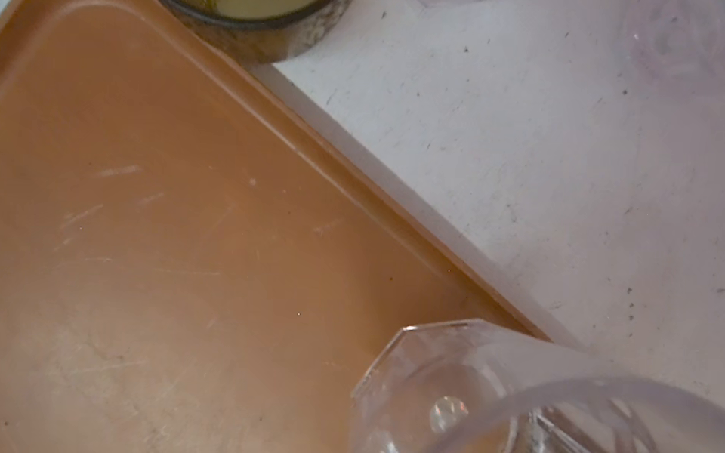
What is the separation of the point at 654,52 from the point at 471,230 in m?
0.104

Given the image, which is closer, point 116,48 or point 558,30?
point 116,48

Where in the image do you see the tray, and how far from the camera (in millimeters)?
[36,364], 192 millimeters

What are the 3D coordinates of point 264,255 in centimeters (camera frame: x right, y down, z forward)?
(-4.0, 1.2, 20.3)

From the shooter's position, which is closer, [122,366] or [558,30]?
[122,366]

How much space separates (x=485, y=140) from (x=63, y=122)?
0.544 ft

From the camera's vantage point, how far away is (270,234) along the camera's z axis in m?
0.203

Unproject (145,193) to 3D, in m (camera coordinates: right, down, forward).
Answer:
(-0.085, -0.011, 0.196)

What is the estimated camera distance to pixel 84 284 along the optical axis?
19.4 cm

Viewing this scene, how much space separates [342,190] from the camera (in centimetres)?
20.6

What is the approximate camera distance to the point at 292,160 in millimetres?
203

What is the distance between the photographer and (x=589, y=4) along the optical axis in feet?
0.720

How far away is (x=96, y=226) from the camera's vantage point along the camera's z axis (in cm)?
19.4

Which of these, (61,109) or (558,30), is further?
(558,30)

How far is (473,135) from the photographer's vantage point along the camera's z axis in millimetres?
215

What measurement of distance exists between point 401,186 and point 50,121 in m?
0.137

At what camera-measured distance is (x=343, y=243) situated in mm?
207

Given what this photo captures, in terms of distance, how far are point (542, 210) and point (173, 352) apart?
0.163 meters
